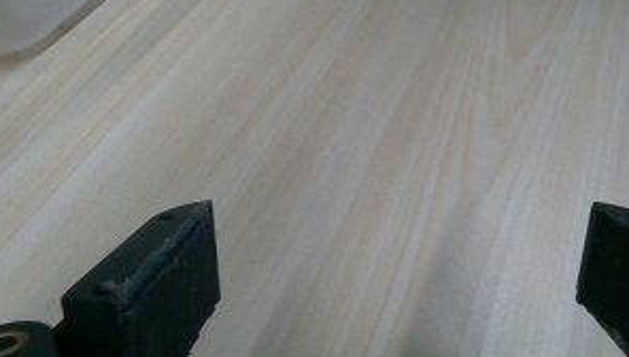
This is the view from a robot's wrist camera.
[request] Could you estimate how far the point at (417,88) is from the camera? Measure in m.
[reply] Measured from the camera, the point at (417,88) is 0.180 m away.
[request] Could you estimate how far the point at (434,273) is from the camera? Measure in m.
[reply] Measured from the camera, the point at (434,273) is 0.139 m away.
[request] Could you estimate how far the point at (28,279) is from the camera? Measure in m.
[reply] Measured from the camera, the point at (28,279) is 0.133 m away.
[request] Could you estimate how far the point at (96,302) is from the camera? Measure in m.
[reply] Measured from the camera, the point at (96,302) is 0.063 m away.
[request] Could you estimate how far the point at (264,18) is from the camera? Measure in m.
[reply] Measured from the camera, the point at (264,18) is 0.195 m away.
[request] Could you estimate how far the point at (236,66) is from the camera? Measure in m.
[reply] Measured from the camera, the point at (236,66) is 0.180 m away.
